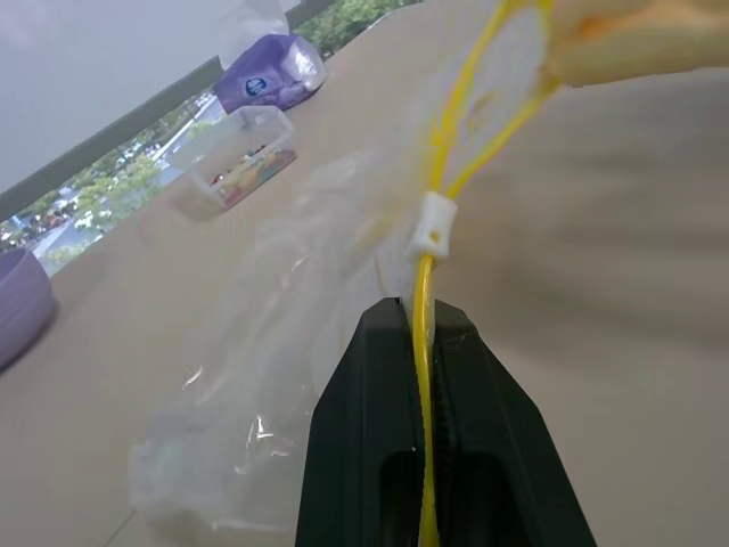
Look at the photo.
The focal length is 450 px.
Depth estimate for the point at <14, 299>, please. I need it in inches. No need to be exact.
12 in from the camera.

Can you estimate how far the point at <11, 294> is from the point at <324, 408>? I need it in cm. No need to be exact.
33 cm

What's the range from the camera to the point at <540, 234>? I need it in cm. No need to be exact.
The camera is 18 cm from the point at <540, 234>.

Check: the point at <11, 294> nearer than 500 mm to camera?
Yes

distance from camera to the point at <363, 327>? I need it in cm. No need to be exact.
Close to 8 cm.

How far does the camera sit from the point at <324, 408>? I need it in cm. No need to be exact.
I'd say 7 cm.

